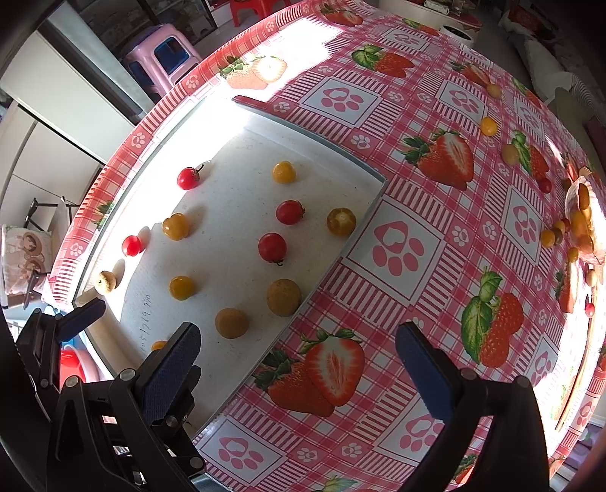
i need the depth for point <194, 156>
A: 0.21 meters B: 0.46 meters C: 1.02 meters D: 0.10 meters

A

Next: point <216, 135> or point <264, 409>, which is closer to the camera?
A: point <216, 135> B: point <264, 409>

B

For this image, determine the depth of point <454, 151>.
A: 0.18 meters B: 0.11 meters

A

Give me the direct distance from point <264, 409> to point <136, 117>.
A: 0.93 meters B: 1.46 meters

B

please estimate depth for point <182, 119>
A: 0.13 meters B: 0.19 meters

B

